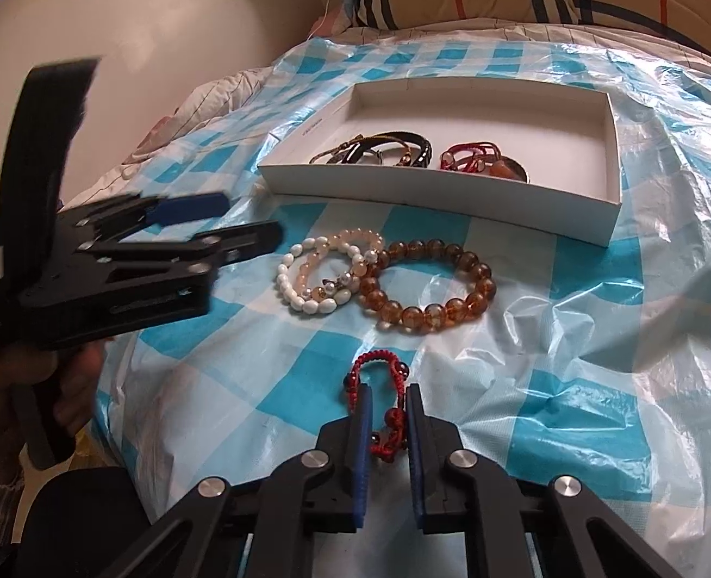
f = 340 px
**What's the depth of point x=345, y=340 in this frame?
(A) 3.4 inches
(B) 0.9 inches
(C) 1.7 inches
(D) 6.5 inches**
(D) 6.5 inches

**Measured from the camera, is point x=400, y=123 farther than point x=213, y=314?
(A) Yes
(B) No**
(A) Yes

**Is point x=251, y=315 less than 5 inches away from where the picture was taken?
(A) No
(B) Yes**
(A) No

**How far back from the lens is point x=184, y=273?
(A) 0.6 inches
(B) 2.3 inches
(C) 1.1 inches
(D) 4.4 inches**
(D) 4.4 inches

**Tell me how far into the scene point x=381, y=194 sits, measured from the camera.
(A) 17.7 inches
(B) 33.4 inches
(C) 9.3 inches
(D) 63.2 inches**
(C) 9.3 inches

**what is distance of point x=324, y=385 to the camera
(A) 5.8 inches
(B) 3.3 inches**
(A) 5.8 inches

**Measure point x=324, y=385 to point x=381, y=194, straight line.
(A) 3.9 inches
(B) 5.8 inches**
(B) 5.8 inches

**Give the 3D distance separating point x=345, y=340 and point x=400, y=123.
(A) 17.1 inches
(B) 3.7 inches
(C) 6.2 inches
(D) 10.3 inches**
(D) 10.3 inches

